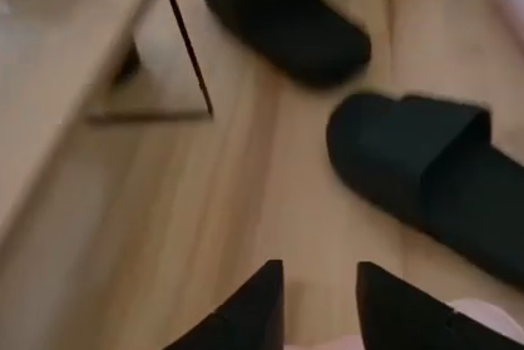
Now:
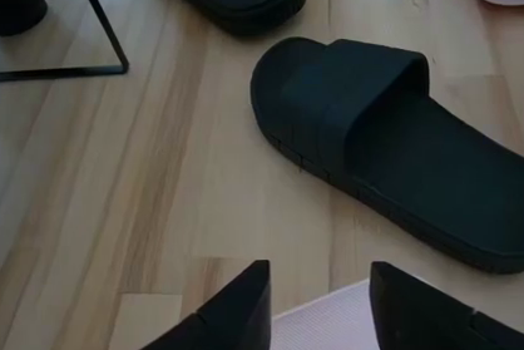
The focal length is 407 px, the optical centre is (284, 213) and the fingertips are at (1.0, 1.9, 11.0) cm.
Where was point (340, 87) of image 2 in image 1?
[413, 137]
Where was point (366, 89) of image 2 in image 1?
[438, 140]
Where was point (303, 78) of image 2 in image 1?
[379, 128]
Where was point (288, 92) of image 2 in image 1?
[365, 142]
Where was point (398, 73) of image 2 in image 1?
[464, 126]
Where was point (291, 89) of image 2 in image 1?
[367, 140]
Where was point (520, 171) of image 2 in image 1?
out of view
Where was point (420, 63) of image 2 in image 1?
[483, 116]
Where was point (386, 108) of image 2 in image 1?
[454, 156]
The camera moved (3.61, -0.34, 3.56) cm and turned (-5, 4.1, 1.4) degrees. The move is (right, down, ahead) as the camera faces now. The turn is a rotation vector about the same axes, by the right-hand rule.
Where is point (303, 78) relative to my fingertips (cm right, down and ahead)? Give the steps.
In image 1: (379, 128)
Lens distortion: small
Without the rotation = (379, 128) rotated by (5, -4.1, -1.4) degrees = (348, 90)
Disparity in x = 348 − 303 = 45 px
Pixels from centre = 348 − 284 = 64 px
Depth = (focal length × move right − pixels from centre × move ahead) / disparity = (407 × 3.61 − 64 × 3.56) / 45 = (1469.27 − 227.84) / 45 = 1241.43 / 45 = 27.6 cm
Right of the camera = (x − centre x) × depth / focal length = (303 − 284) × 27.6 / 407 = 1.3 cm
Down from the camera = (y − centre y) × depth / focal length = (78 − 213) × 27.6 / 407 = -9.2 cm
From the fingertips = (right, down, depth) − fingertips = (1.3, -9.2, 27.6) − (1.0, 1.9, 11.0) = (0.3, -11.1, 16.6) cm
If I closed now, would that point be between the fingertips? no
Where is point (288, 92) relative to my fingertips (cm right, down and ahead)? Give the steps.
In image 1: (365, 142)
Lens distortion: small
Without the rotation = (365, 142) rotated by (5, -4.1, -1.4) degrees = (334, 104)
Disparity in x = 334 − 288 = 46 px
Pixels from centre = 334 − 284 = 50 px
Depth = (focal length × move right − pixels from centre × move ahead) / disparity = (407 × 3.61 − 50 × 3.56) / 46 = (1469.27 − 178) / 46 = 1291.27 / 46 = 28.1 cm
Right of the camera = (x − centre x) × depth / focal length = (288 − 284) × 28.1 / 407 = 0.3 cm
Down from the camera = (y − centre y) × depth / focal length = (92 − 213) × 28.1 / 407 = -8.4 cm
From the fingertips = (right, down, depth) − fingertips = (0.3, -8.4, 28.1) − (1.0, 1.9, 11.0) = (-0.7, -10.3, 17.1) cm
If I closed now, would that point be between the fingertips? no
